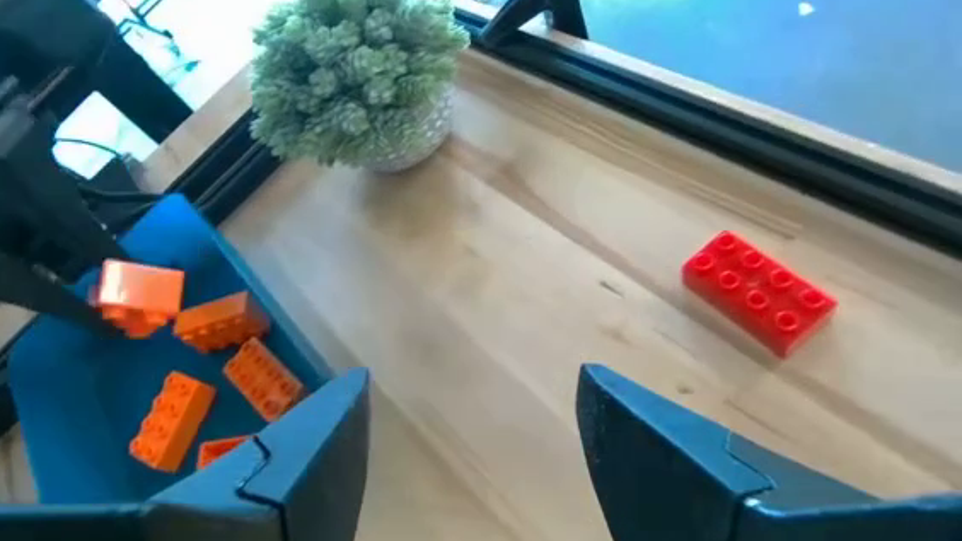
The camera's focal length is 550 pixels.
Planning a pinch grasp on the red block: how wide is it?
The red block: about 3.8 centimeters.
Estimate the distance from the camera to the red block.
Approximately 27.8 centimeters.
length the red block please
Estimated 6.6 centimeters.
